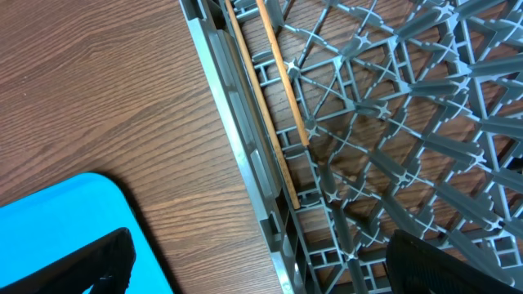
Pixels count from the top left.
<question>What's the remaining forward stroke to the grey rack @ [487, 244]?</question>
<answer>13.5 cm</answer>
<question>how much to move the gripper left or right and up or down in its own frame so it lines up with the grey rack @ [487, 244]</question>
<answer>23.5 cm to the right, 13.5 cm down</answer>
